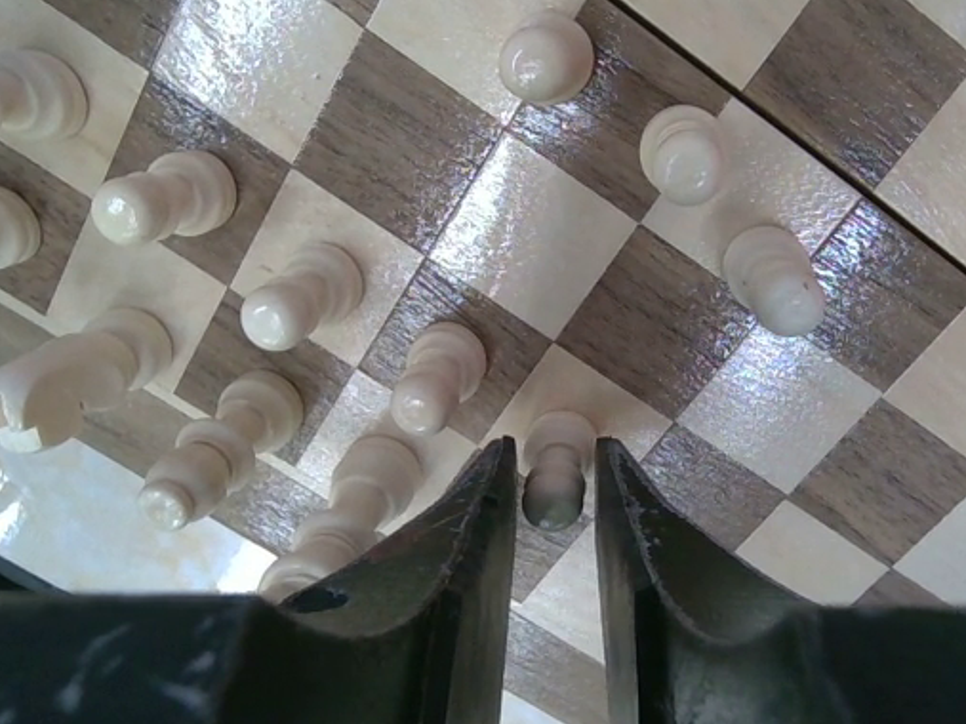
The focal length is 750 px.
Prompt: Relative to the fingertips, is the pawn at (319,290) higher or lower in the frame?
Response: higher

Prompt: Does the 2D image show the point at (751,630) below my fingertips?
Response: yes

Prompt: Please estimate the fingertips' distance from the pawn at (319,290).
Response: approximately 5.5 cm

